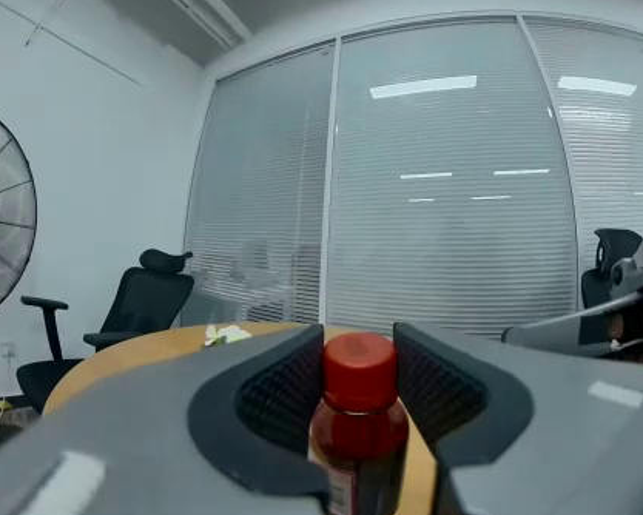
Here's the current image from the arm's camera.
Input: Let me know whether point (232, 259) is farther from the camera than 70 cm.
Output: Yes
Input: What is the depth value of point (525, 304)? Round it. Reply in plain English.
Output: The camera sees point (525, 304) at a depth of 73 cm.
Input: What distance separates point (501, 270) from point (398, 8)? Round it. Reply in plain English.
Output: The distance separating point (501, 270) and point (398, 8) is roughly 166 cm.
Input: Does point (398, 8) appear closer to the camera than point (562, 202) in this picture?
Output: No
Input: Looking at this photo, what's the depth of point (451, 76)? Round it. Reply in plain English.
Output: From the viewpoint of this photo, point (451, 76) is 82 cm away.
